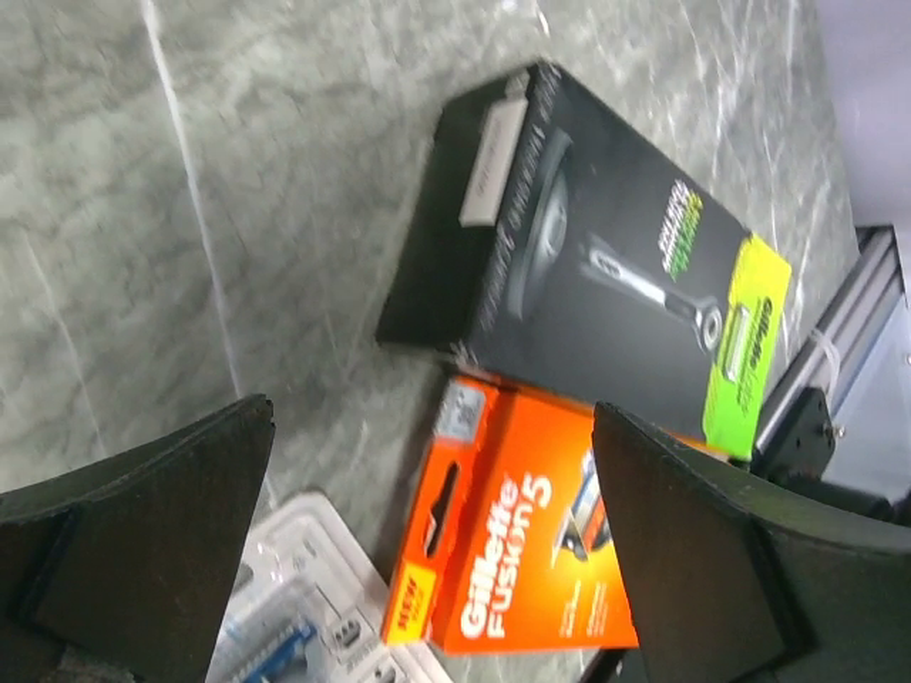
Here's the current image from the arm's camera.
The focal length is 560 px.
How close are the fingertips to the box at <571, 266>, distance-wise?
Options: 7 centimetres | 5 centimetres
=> 7 centimetres
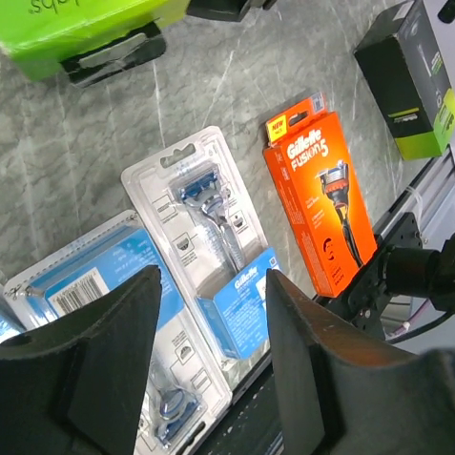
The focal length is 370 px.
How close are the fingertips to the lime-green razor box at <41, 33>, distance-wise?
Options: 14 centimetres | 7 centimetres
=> 14 centimetres
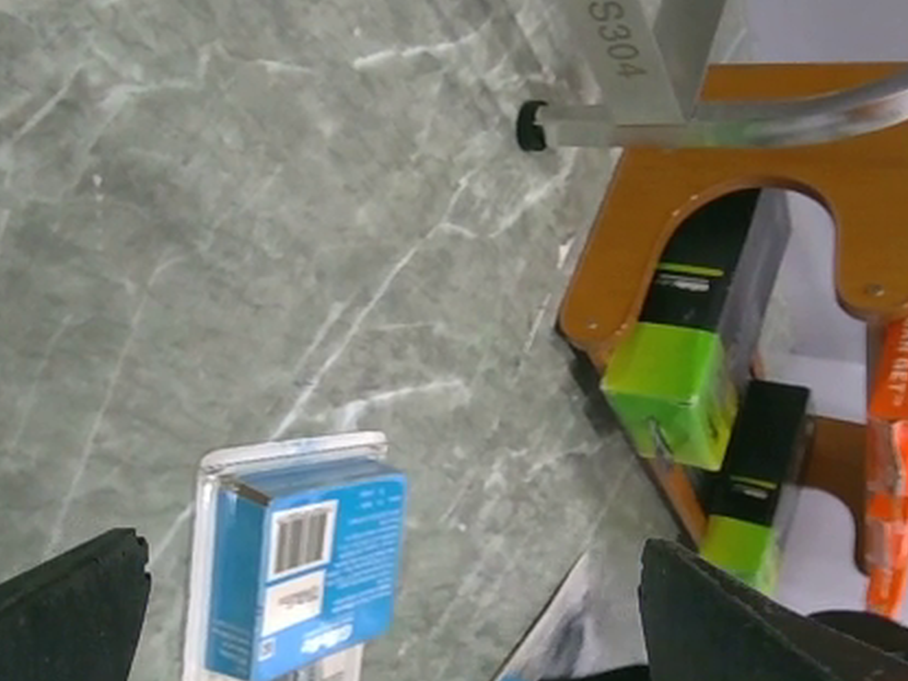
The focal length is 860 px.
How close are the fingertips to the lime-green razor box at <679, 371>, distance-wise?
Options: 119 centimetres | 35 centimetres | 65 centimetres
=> 35 centimetres
